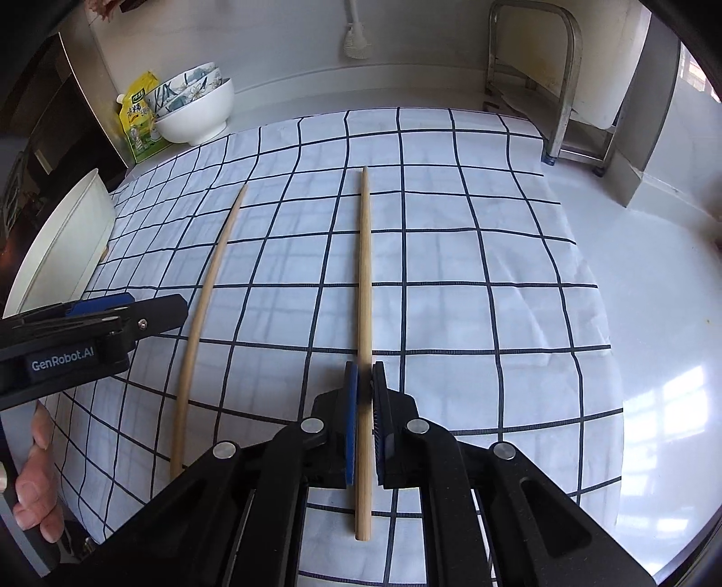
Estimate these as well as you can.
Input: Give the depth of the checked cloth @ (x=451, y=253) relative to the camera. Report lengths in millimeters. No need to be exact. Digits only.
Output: 157
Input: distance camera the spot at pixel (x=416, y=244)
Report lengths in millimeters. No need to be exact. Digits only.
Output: 163
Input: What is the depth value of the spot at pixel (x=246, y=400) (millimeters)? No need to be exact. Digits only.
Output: 131
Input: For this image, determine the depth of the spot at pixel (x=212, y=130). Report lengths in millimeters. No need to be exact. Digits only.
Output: 308
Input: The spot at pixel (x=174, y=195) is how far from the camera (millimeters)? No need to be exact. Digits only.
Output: 243
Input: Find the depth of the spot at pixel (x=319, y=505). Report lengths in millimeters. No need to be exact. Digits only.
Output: 102
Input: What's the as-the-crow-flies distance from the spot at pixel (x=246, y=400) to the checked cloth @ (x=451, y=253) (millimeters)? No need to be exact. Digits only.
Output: 142
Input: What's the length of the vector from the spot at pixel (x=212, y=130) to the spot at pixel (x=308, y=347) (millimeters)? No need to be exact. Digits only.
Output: 386
